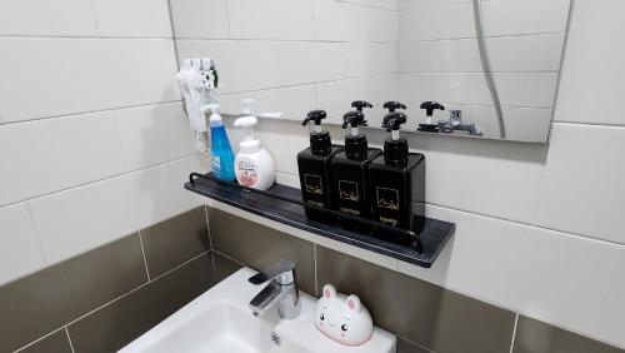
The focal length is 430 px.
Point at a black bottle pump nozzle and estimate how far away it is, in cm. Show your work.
Position in the image: (395, 140)
Edges: (394, 112), (396, 165)
Apparent span = √((396 − 394)² + (165 − 112)²) = 53 px
Actual span ≈ 8.2 cm
Depth = focal length × actual span ÷ apparent span = 430 × 8.2 ÷ 53 = 66.5 cm
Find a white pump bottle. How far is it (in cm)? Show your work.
Position in the image: (253, 158)
Edges: (243, 117), (260, 189)
Apparent span = √((260 − 243)² + (189 − 117)²) = 74 px
Actual span ≈ 15.4 cm
Depth = focal length × actual span ÷ apparent span = 430 × 15.4 ÷ 74 = 89.5 cm
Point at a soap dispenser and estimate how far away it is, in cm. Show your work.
Position in the image: (354, 169)
Edges: (351, 228), (358, 100)
Apparent span = √((358 − 351)² + (228 − 100)²) = 128 px
Actual span ≈ 21.0 cm
Depth = focal length × actual span ÷ apparent span = 430 × 21.0 ÷ 128 = 70.5 cm
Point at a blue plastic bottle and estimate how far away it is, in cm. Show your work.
Position in the image: (220, 148)
Edges: (213, 104), (225, 180)
Apparent span = √((225 − 213)² + (180 − 104)²) = 77 px
Actual span ≈ 17.0 cm
Depth = focal length × actual span ÷ apparent span = 430 × 17.0 ÷ 77 = 94.9 cm
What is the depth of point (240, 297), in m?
1.01
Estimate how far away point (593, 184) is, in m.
0.59
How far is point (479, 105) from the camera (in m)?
0.65
